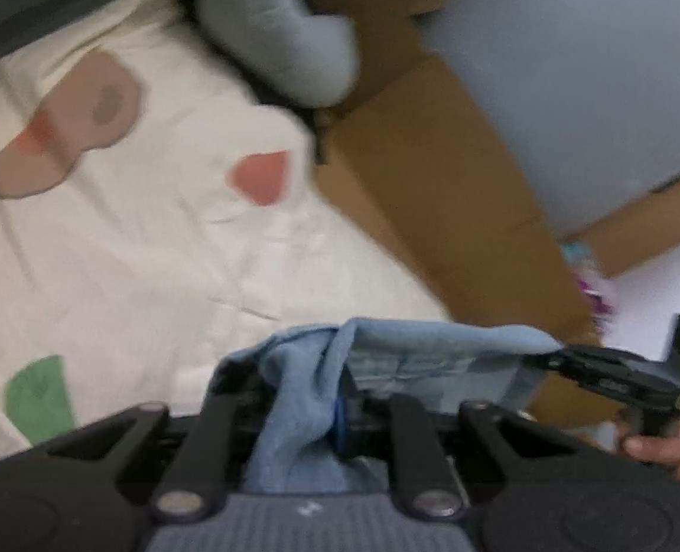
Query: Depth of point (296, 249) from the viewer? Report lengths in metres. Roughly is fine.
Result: 0.40 metres.
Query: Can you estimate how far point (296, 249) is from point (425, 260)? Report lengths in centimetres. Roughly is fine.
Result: 35 centimetres.
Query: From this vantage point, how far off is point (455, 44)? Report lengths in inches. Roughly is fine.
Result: 21 inches.
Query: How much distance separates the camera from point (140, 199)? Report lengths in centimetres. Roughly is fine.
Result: 30 centimetres.
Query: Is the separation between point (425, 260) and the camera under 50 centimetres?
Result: No.
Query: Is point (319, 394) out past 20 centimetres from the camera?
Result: No.
